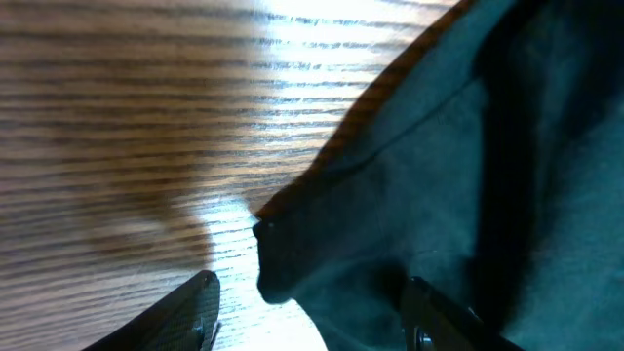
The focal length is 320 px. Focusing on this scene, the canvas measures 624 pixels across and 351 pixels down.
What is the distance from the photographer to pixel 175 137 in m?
0.086

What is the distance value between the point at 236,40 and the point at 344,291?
0.088 meters

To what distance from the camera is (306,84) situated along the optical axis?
90 millimetres

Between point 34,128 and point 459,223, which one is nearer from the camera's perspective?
point 34,128

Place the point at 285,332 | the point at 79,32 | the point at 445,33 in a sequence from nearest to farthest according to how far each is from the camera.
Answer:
the point at 79,32
the point at 445,33
the point at 285,332

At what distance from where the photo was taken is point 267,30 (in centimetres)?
8.2

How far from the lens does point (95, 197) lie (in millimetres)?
86

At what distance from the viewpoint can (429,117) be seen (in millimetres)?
98

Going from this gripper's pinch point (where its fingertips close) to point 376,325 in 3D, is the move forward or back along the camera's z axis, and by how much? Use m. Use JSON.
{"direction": "forward", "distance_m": 0.021}

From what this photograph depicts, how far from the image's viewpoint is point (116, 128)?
3.19 inches

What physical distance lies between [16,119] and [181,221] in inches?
1.82

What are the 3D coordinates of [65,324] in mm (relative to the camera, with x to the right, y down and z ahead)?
(-78, 46, 98)

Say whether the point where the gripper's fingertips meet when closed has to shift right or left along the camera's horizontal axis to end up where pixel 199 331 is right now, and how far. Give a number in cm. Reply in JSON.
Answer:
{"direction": "left", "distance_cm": 2.9}

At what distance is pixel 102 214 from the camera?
0.290 feet

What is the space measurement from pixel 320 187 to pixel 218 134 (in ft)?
0.116

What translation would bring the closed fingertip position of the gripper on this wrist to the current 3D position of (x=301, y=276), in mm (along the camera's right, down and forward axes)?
(-3, 0, 10)

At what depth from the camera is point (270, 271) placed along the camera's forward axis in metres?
0.108

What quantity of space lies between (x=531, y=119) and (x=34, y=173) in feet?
0.448

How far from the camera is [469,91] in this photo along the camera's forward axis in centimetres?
9.7

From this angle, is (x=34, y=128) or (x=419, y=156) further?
(x=419, y=156)

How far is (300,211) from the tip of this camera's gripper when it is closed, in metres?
0.024

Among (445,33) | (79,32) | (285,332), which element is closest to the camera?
(79,32)

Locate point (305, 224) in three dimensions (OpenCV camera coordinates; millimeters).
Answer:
(-3, 16, 103)

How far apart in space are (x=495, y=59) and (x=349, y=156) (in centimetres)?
5.2

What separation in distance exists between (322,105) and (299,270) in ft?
0.176

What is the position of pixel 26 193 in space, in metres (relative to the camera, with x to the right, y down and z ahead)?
(-0.074, 0.004, 0.081)

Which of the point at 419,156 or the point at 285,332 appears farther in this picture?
the point at 285,332
